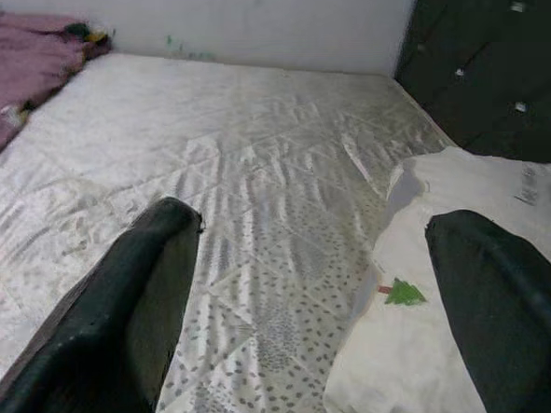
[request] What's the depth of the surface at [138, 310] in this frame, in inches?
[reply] Looks like 2.5 in.
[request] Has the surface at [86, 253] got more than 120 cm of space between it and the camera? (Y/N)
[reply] N
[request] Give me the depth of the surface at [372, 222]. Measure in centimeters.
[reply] I'd say 73.0 cm.
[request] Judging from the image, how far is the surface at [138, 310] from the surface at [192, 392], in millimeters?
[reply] Approximately 428 mm.
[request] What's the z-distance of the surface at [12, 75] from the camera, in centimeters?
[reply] Maybe 99.4 cm.
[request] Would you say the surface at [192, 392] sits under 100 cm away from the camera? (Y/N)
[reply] Y
